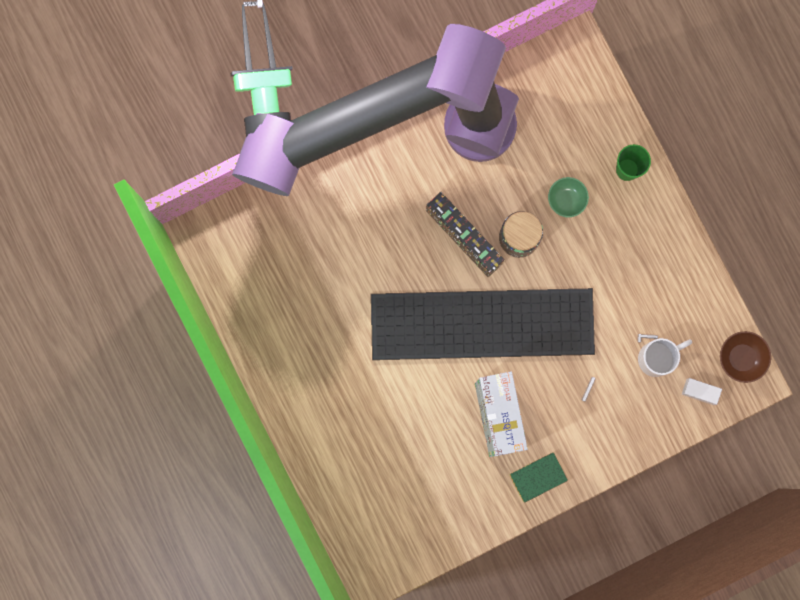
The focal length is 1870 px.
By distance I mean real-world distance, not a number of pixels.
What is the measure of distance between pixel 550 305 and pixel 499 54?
0.624 meters

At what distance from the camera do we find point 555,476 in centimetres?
359.5

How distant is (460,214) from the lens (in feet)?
11.721

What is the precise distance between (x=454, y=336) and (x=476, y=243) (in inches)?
7.63

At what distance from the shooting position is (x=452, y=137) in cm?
356.9

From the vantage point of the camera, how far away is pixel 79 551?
4.281 meters

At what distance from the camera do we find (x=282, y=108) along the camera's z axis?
437.5cm

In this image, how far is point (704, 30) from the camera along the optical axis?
4393 mm

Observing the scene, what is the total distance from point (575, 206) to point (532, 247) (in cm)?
16.6

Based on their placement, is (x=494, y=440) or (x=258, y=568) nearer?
(x=494, y=440)

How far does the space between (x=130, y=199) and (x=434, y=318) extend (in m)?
0.711

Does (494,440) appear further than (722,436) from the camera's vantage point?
No

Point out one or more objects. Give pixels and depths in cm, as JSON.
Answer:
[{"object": "bowl", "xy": [745, 357], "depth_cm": 363.7}, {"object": "keyboard", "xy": [482, 324], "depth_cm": 363.2}]

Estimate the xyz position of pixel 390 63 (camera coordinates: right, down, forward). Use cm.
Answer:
(-2.2, -55.6, 438.5)

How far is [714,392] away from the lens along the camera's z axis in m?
3.595

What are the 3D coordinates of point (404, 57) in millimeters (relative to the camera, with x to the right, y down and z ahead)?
(11, -570, 4386)

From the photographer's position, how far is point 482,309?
11.925ft

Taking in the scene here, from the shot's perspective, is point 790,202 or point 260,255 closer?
point 260,255
